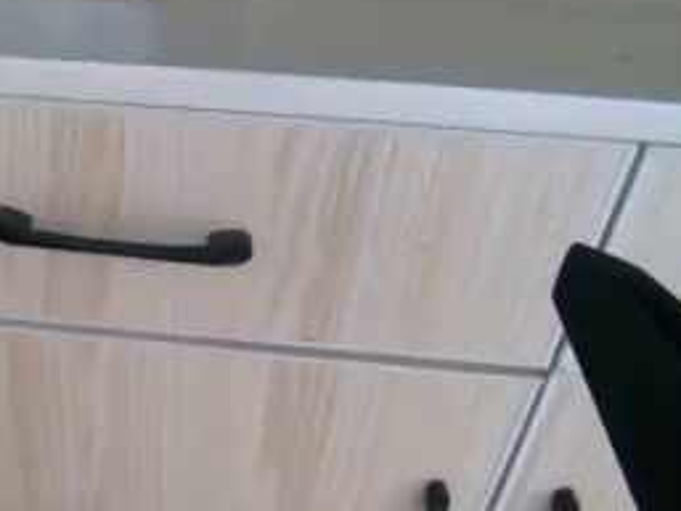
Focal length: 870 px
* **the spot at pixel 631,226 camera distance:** 0.42 m
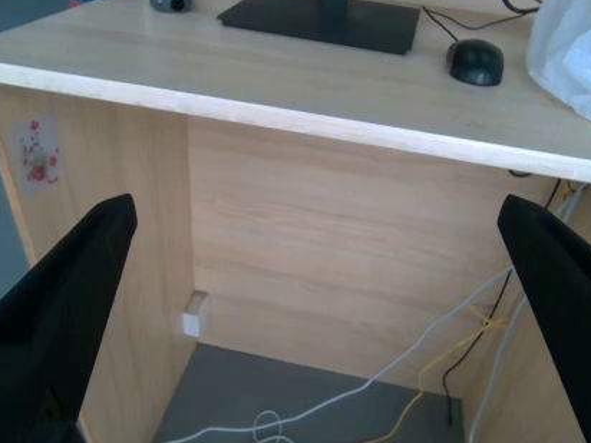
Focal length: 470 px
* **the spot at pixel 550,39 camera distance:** 0.47 m
